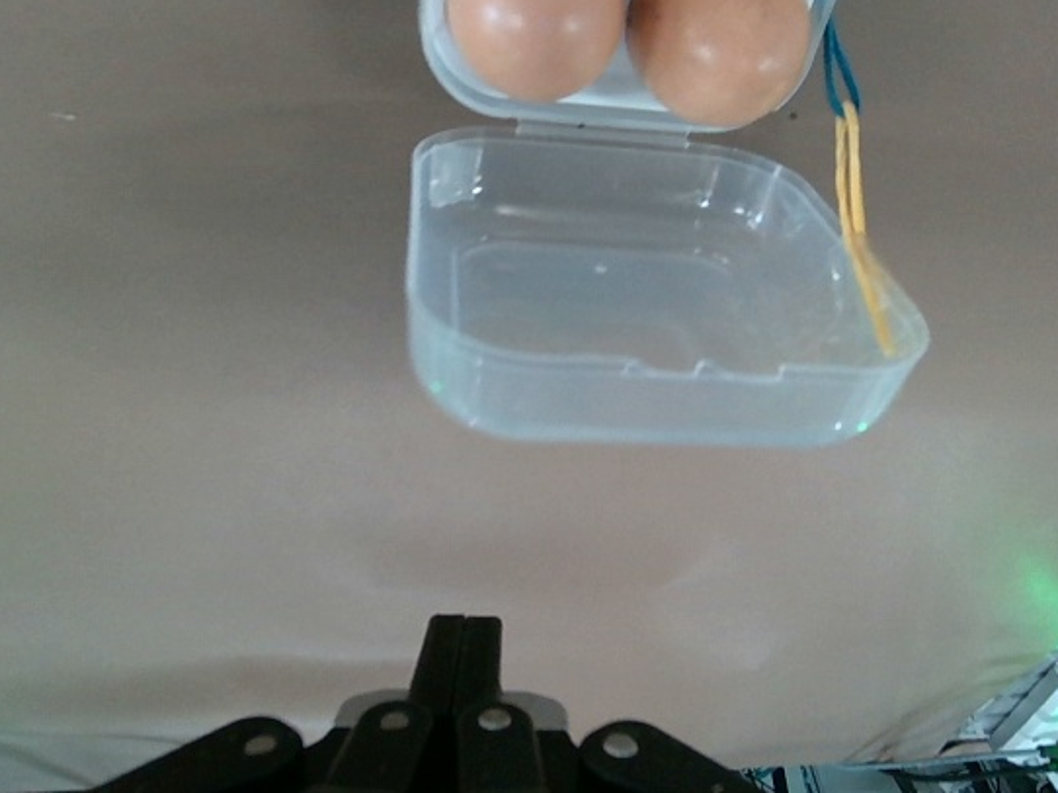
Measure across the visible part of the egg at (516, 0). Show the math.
Actual span: about 4.2 cm
Endpoints: (446, 0), (623, 0)
Span in the image = 623 - 446 = 177 px
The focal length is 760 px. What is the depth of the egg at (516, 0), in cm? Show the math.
Distance = focal length * actual span / span in the image = 760 * 4.2 / 177 = 18.0 cm
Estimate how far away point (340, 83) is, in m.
0.228
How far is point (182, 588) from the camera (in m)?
0.419
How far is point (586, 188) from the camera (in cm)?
22.7
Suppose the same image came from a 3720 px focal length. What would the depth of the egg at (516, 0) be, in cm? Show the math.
Distance = focal length * actual span / span in the image = 3720 * 4.2 / 177 = 88.3 cm
